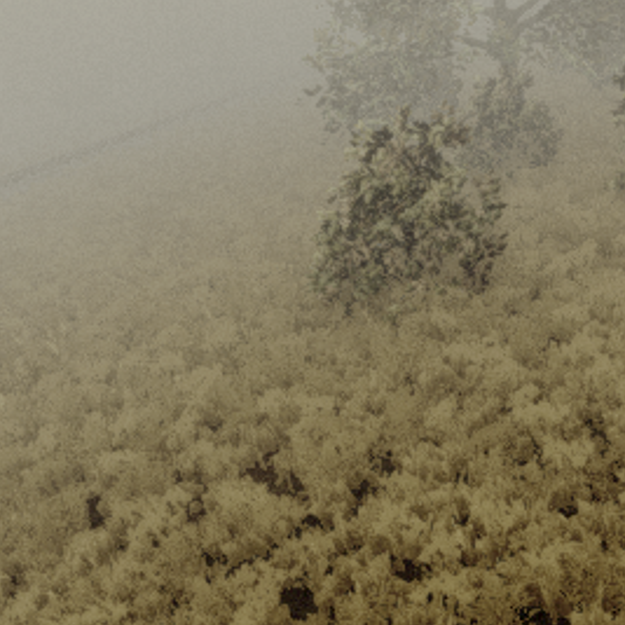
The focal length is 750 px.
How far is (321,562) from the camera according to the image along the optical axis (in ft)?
23.7

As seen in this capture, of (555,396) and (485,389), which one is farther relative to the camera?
(485,389)

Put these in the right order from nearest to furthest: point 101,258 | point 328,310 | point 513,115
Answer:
point 328,310 → point 513,115 → point 101,258

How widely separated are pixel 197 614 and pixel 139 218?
1830 cm

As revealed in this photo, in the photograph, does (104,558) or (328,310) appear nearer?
(104,558)

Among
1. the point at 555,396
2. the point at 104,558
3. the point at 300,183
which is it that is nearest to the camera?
the point at 555,396

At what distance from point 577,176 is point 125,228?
1345 cm

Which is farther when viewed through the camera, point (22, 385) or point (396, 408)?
point (22, 385)

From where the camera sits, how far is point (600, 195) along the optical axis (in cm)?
1502

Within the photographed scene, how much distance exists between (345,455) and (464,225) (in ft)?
15.4

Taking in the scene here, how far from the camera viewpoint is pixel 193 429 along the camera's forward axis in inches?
399

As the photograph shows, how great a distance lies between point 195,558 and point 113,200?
2257 cm

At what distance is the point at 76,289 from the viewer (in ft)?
59.6

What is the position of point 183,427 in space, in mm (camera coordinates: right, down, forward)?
(-1539, 1441, 10119)

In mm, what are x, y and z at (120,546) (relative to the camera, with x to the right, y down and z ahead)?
(-2062, 2626, 9195)

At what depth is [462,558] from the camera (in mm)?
7161

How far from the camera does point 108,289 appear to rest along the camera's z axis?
18060mm

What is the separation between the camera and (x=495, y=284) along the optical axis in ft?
39.4

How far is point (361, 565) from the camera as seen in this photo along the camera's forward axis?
24.4 ft

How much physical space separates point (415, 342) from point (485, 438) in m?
2.35
